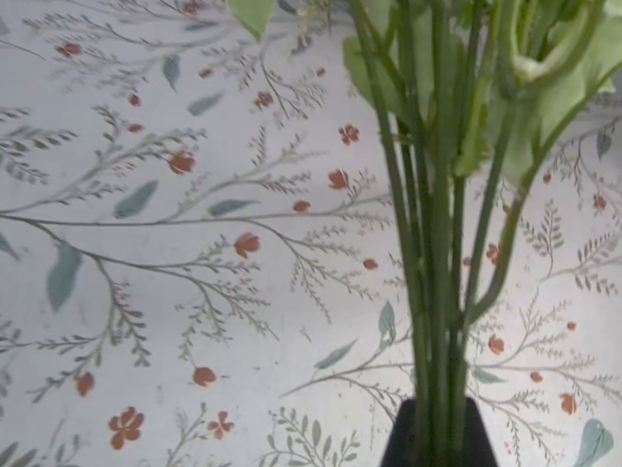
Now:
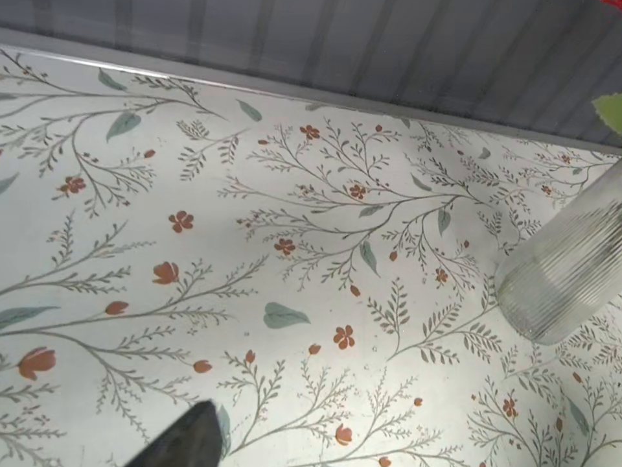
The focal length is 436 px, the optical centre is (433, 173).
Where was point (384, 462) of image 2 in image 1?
[536, 377]
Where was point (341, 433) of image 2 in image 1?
[494, 342]
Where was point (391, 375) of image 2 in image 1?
[543, 295]
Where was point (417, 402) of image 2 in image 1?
[570, 326]
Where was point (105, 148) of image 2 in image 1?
[285, 67]
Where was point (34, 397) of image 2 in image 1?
[246, 271]
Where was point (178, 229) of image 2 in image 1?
[346, 141]
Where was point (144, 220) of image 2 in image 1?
[319, 132]
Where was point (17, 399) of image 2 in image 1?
[235, 271]
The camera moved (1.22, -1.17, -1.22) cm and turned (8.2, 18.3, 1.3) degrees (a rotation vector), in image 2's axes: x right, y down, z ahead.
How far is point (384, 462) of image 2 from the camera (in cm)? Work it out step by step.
Same point in image 1: (536, 377)
Lens distortion: small, but non-square pixels can throw off triangulation
Estimated depth ≈ 28.0 cm
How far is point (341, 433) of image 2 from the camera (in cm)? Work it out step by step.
Same point in image 1: (494, 342)
Lens distortion: small, but non-square pixels can throw off triangulation
Estimated depth ≈ 27.8 cm
